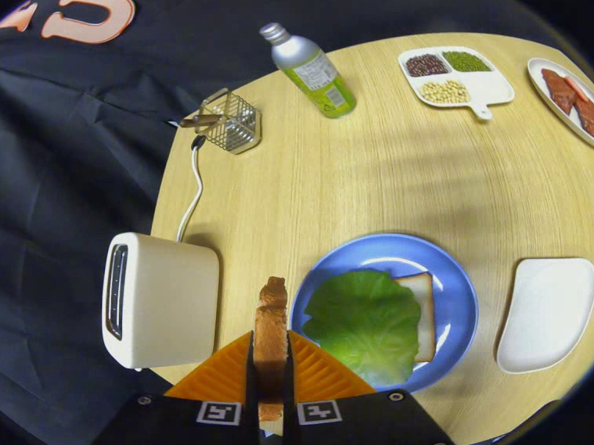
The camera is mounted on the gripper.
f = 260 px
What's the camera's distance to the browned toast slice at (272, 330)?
Around 11.6 centimetres.
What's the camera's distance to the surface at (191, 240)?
Around 48.4 centimetres.
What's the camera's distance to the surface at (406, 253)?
Around 25.6 centimetres.
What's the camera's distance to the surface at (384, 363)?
Around 21.7 centimetres.
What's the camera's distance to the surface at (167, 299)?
Around 30.5 centimetres.
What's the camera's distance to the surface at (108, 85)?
Around 61.9 centimetres.
